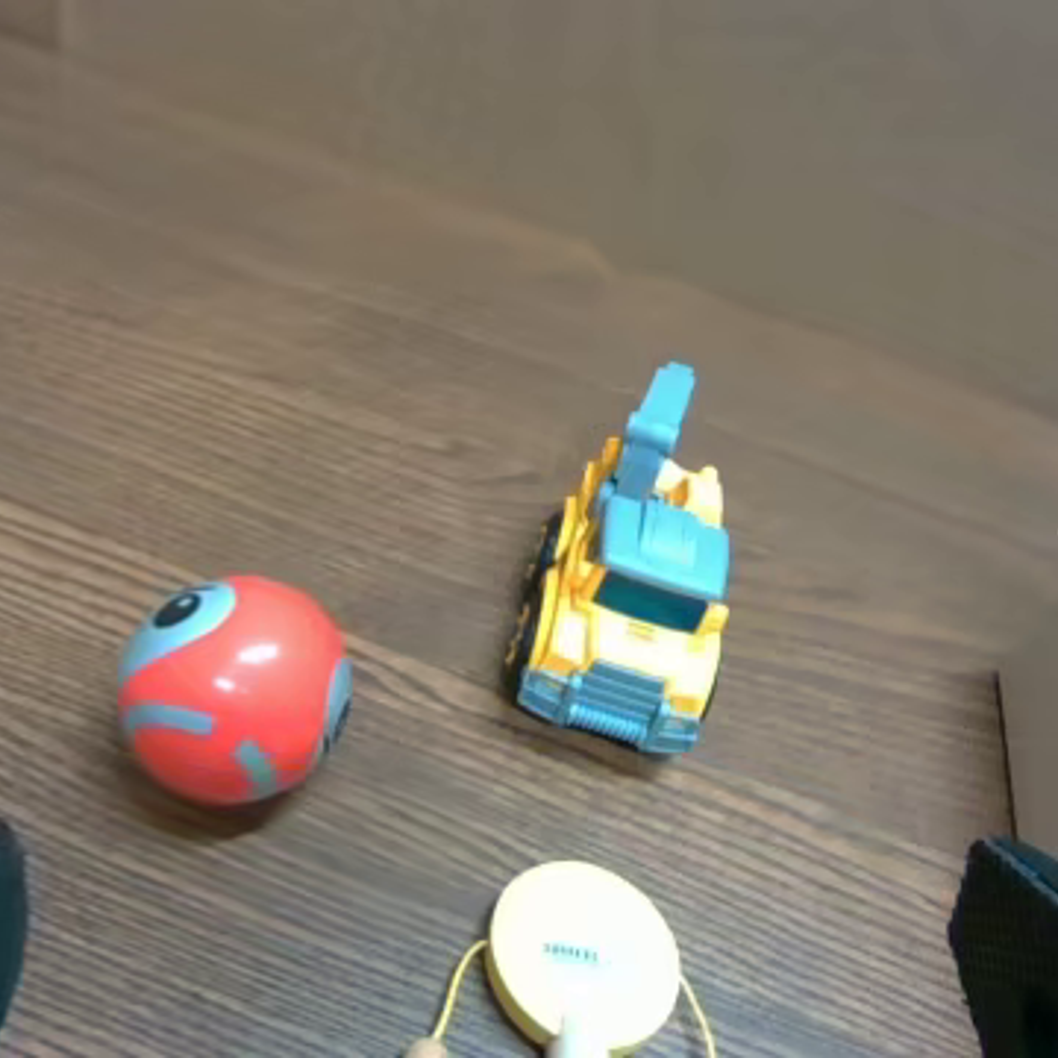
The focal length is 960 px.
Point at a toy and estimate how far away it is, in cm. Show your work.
Position in the image: (236, 665)
Edge pixels: (119, 690), (348, 690)
Apparent size = 348 - 119 = 229 px
Actual size: about 5.4 cm
Distance = focal length * actual size / apparent size = 960 * 5.4 / 229 = 22.6 cm
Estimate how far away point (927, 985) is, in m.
0.27
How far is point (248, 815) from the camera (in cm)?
25.6
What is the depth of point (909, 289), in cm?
56.8
